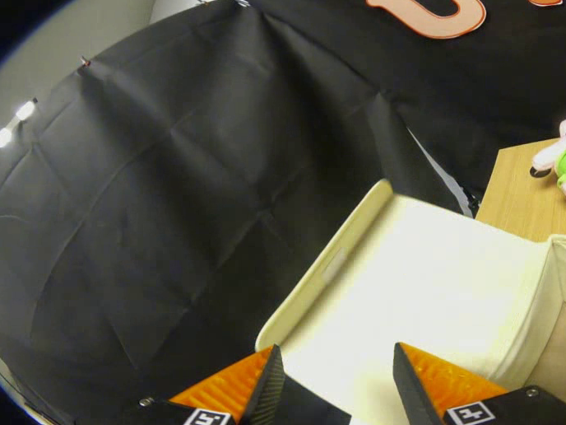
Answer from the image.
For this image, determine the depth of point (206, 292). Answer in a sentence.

From the lens, point (206, 292) is about 69 centimetres away.

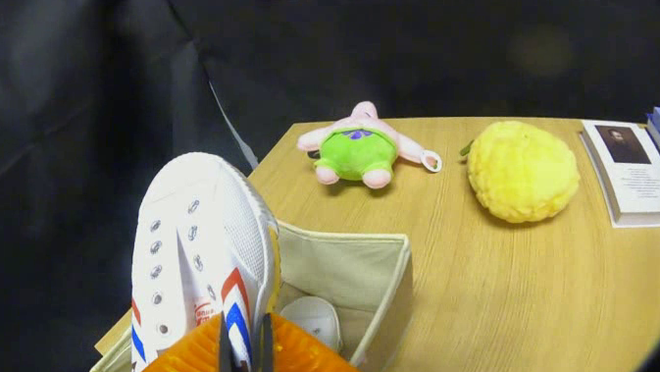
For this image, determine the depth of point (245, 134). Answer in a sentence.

From the lens, point (245, 134) is about 116 centimetres away.

